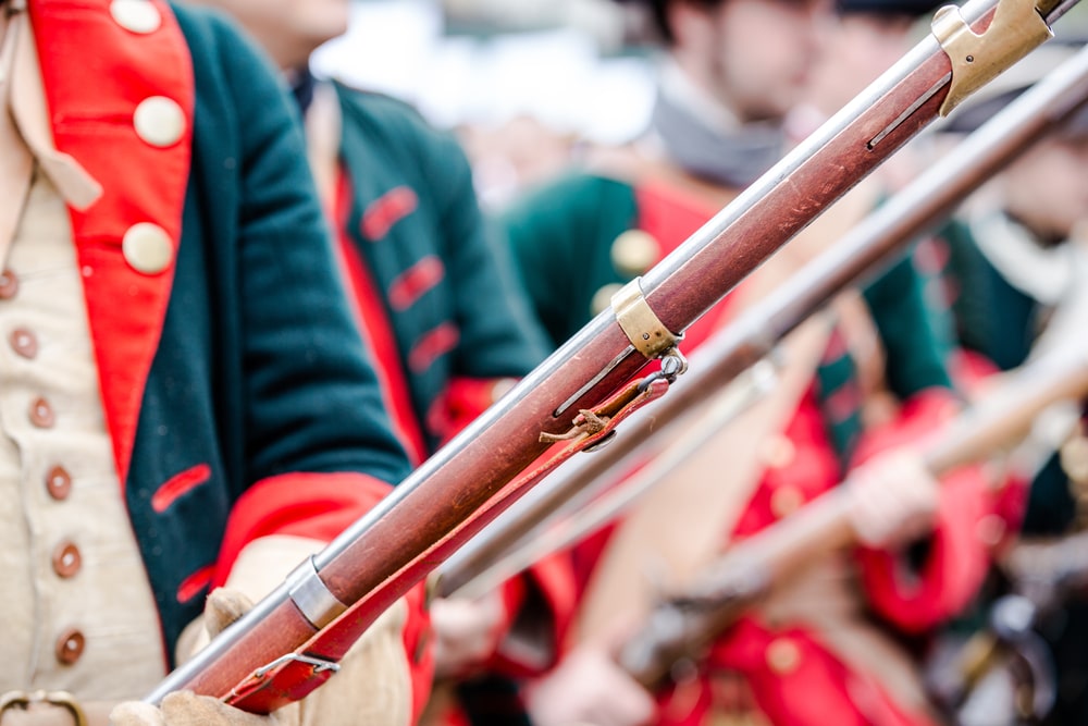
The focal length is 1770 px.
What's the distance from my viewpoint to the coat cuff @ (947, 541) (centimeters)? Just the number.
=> 155.7
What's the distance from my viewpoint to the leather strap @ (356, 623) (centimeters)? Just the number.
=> 93.0
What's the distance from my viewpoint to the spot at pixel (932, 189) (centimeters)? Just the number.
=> 114.7
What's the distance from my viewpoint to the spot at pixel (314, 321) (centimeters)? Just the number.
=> 101.3
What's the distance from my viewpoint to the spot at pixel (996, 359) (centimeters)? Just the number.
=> 199.4
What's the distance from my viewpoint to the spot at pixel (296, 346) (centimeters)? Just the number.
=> 101.0
